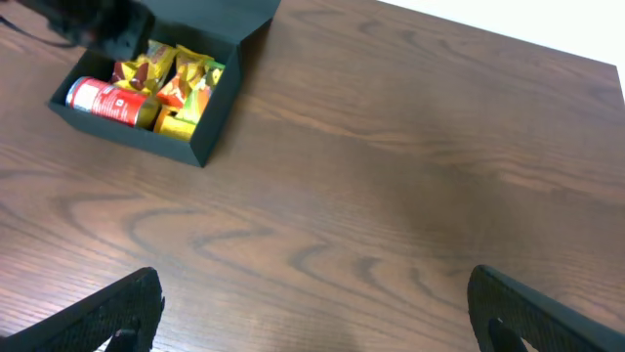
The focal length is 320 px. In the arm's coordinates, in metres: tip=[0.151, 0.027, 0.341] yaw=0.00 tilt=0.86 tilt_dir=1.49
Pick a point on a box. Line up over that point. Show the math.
Box: pixel (211, 132)
Spot straight below the gripper: (282, 312)
Offset right in the image ≈ -0.118 m
Offset up in the image ≈ 0.242 m
Image right, in the arm's axes = (cos(yaw), sin(yaw)) = (cos(0.00), sin(0.00)) = (1.000, 0.000)
Image up, in the arm's axes = (-sin(yaw), cos(yaw)) = (0.000, 1.000)
Move = offset right × image right + offset up × image up = -0.118 × (1.000, 0.000) + 0.242 × (0.000, 1.000) = (-0.118, 0.242) m
New position = tip + move = (0.151, 0.027) + (-0.118, 0.242) = (0.033, 0.269) m
Length of the move = √((-0.118)² + 0.242²) = 0.269 m
Lined up before moving (within 0.02 m)? 0.269 ≥ 0.02, so no
